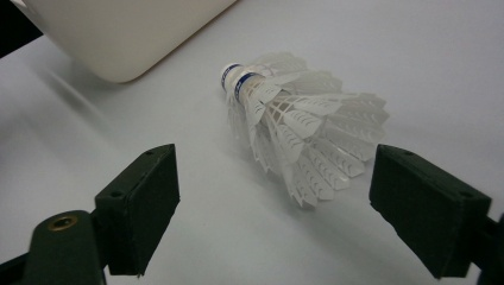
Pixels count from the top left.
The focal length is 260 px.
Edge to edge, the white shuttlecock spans 0.065 metres.
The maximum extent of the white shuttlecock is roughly 0.100 metres.
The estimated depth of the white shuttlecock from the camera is 0.112 metres.
